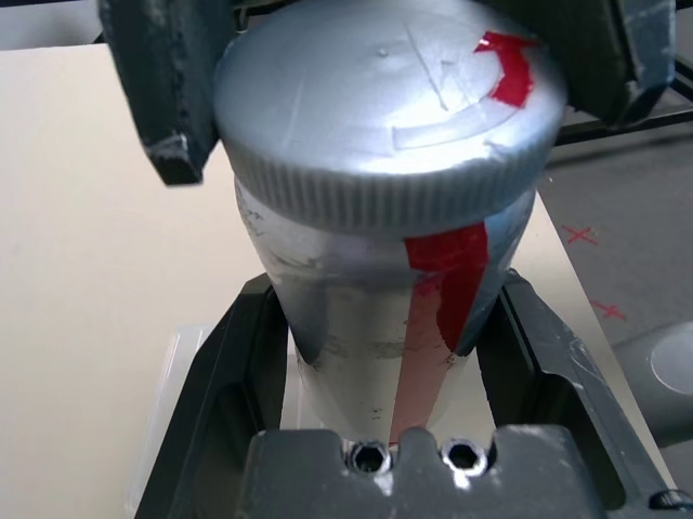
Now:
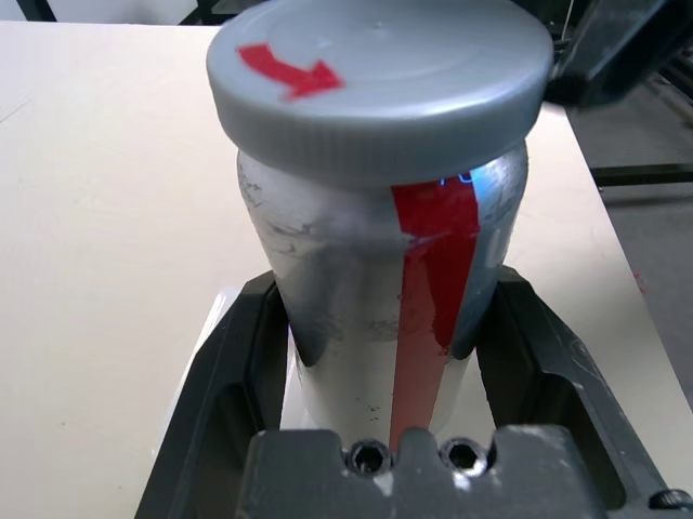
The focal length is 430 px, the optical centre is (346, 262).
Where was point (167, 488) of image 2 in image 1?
on the gripper
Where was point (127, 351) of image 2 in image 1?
[87, 409]
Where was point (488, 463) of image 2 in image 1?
on the gripper
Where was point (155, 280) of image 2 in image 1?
[107, 329]
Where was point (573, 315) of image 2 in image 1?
hidden
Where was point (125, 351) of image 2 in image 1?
[85, 410]
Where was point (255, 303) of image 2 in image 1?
on the gripper
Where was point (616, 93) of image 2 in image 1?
on the gripper
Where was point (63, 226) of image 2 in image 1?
[0, 285]
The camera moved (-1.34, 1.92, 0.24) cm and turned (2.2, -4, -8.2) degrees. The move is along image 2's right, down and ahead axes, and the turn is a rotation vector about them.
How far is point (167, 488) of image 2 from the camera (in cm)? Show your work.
Match in image 1: it moves with the camera, so can't triangulate
Estimated depth ≈ 6.9 cm
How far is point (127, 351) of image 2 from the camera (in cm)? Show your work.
Match in image 1: (87, 409)
Lens distortion: small
With the camera's turn undone = (87, 409) rotated by (-2.2, 4, 8.2) degrees = (105, 386)
Disparity in y = 386 - 351 = 35 px
Pixels from centre = 386 - 262 = 124 px
Depth = (focal length × move down - pixels from centre × move ahead) / disparity = (430 × 1.92 - 124 × 0.24) / 35 = (825.6 - 29.76) / 35 = 795.84 / 35 = 22.7 cm
